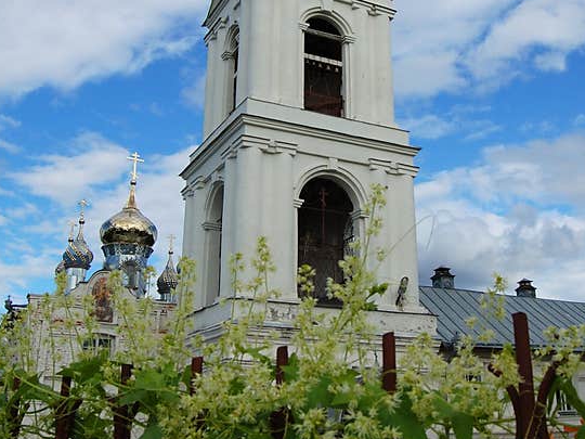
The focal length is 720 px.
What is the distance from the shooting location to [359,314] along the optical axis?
6.35ft

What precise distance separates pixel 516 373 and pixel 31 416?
1.68m

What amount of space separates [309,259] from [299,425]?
15.0 m

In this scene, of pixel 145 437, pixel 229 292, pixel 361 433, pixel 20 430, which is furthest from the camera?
pixel 229 292

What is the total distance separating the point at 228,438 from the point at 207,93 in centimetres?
1768

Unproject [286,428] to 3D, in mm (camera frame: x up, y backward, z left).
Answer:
(-504, -1772, 13)

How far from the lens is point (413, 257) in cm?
1674

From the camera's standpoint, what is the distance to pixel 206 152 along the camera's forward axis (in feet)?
58.1

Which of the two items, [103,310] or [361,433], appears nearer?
[361,433]

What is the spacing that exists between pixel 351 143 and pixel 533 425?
597 inches

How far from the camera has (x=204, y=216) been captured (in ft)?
57.3

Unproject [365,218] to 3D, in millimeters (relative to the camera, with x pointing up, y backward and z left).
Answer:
(29, -15783, -1611)

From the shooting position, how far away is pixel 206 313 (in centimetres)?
1552

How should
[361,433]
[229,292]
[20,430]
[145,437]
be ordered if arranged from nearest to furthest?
[361,433] → [145,437] → [20,430] → [229,292]

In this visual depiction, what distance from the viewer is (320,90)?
18.4 meters

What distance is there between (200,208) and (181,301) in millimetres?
15387

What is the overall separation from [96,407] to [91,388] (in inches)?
2.6

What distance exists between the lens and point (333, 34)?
18.2 meters

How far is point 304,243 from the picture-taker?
1684 centimetres

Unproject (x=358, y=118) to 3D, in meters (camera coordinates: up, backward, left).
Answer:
(2.43, -17.21, -1.58)

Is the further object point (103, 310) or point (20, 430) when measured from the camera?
point (103, 310)

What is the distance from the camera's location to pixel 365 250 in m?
2.12
